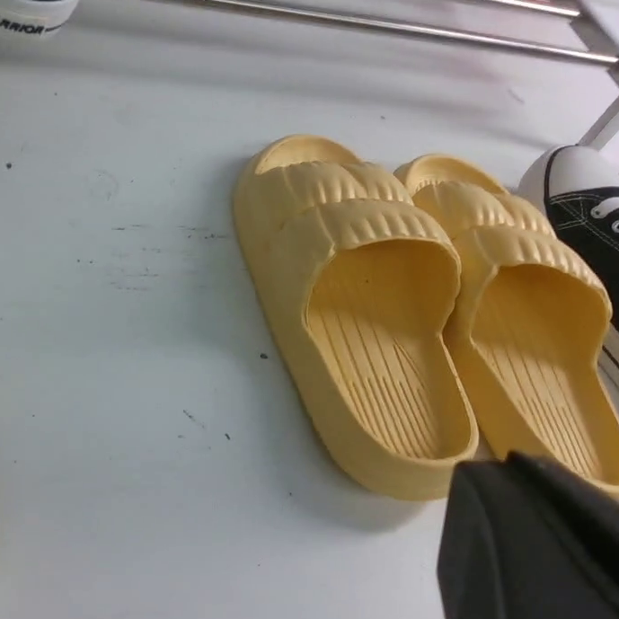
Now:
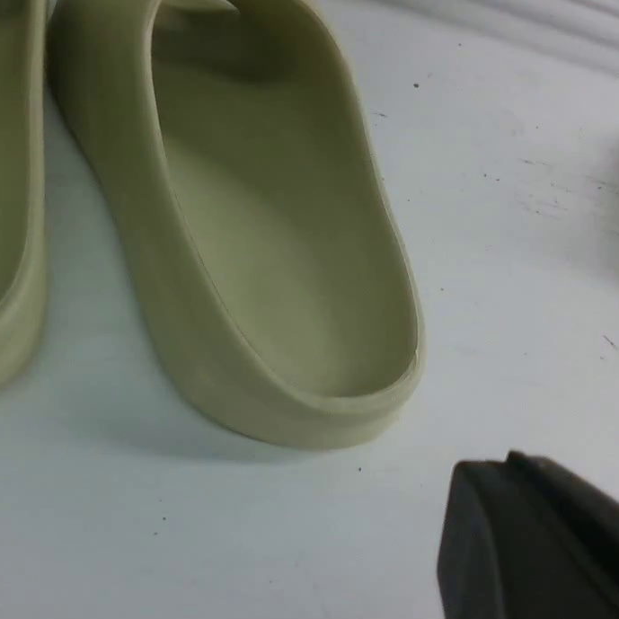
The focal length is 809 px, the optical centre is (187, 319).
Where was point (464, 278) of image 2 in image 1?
[55, 396]
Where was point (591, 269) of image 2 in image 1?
[177, 337]
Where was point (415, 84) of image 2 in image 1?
[8, 163]
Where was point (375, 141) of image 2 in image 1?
out of view
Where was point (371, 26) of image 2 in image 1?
out of view
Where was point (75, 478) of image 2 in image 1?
out of view
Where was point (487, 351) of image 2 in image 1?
[75, 473]
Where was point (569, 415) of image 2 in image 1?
[148, 515]
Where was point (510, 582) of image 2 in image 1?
on the gripper
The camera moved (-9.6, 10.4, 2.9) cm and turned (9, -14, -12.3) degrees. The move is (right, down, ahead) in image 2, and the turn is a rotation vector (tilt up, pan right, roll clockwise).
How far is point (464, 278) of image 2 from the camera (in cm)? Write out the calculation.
Match in image 1: (55, 396)
Lens distortion: small
With the camera's turn undone = (55, 396) rotated by (-9, 14, 12.3) degrees = (225, 516)
Disparity in x = 225 - 464 = -239 px
Pixels from centre = 225 - 187 = 38 px
Depth = (focal length * move right - pixels from centre * move ahead) / disparity = (809 * (-9.6) - 38 * 2.9) / (-239) = (-7766.4 - 110.2) / (-239) = -7876.6 / (-239) = 33.0 cm
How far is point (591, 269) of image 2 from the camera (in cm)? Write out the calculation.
Match in image 1: (177, 337)
Lens distortion: small
With the camera's turn undone = (177, 337) rotated by (-9, 14, 12.3) degrees = (360, 487)
Disparity in x = 360 - 591 = -231 px
Pixels from centre = 360 - 187 = 173 px
Depth = (focal length * move right - pixels from centre * move ahead) / disparity = (809 * (-9.6) - 173 * 2.9) / (-231) = (-7766.4 - 501.7) / (-231) = -8268.1 / (-231) = 35.8 cm
